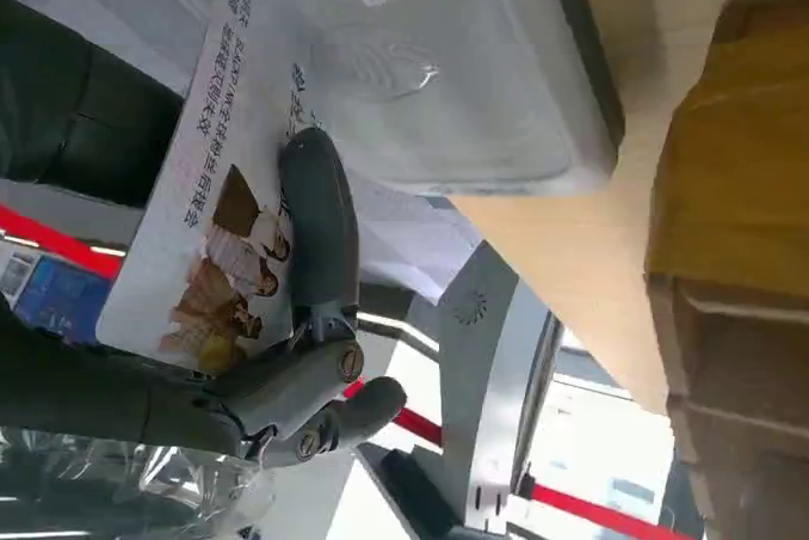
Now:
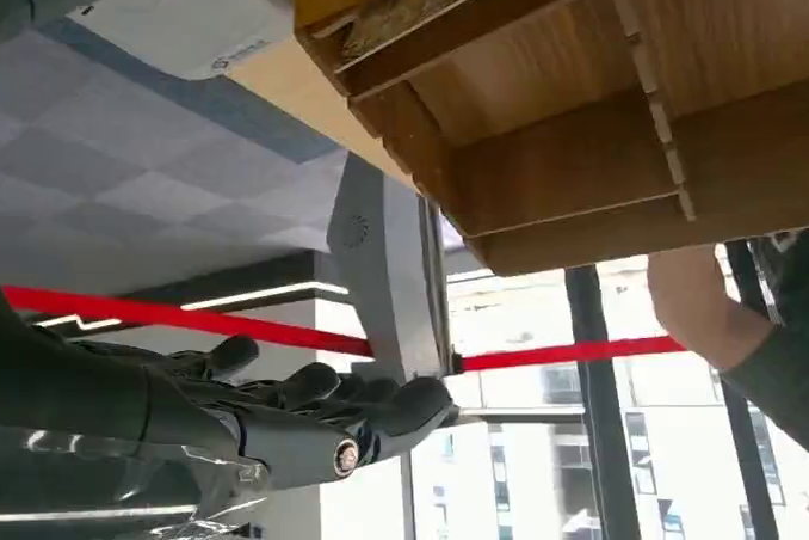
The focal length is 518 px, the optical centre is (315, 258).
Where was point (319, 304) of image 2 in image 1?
[400, 347]
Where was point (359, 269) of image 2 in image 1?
[463, 347]
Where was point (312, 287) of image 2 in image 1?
[400, 327]
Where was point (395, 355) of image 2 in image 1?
[466, 455]
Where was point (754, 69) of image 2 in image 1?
out of view
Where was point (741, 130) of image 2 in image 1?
out of view
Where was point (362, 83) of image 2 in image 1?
[726, 386]
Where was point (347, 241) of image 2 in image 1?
[460, 314]
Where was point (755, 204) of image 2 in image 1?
out of view
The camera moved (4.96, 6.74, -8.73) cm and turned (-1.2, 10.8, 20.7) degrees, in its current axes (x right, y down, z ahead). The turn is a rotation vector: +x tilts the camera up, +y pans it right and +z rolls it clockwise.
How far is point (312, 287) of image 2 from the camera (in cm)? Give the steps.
Match in image 1: (400, 327)
Lens distortion: small
Without the rotation = (400, 327) rotated by (1.2, -10.8, -20.7) degrees = (320, 299)
Parallax in y = 299 - 287 = 12 px
Pixels from centre = 299 - 258 = 41 px
Depth = (focal length * move down - pixels from centre * move ahead) / parallax = (518 * 6.74 - 41 * (-8.73)) / 12 = (3491.32 - (-357.93)) / 12 = 3849.25 / 12 = 320.8 cm
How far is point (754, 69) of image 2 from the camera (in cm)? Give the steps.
Match in image 1: out of view, so can't triangulate
Depth by eye ~ 21.4 cm
